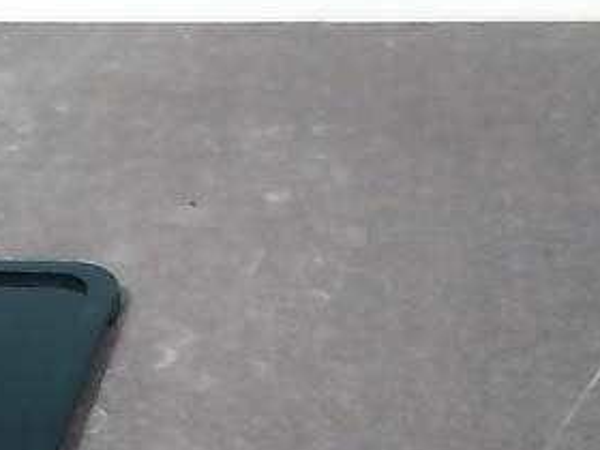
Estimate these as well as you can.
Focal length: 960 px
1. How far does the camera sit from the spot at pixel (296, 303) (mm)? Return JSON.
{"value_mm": 389}
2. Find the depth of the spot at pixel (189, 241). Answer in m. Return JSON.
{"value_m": 0.43}
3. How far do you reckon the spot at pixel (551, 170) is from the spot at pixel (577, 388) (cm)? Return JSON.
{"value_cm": 18}
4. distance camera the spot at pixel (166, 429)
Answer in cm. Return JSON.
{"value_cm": 32}
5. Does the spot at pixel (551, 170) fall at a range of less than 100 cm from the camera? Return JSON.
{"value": true}
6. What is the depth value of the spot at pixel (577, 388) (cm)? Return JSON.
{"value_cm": 34}
